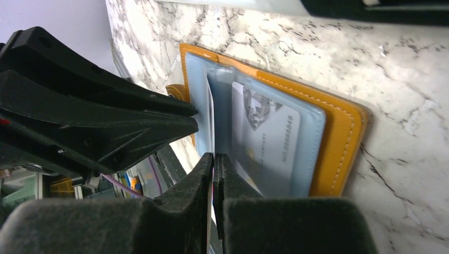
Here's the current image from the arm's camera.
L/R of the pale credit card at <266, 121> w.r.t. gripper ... right
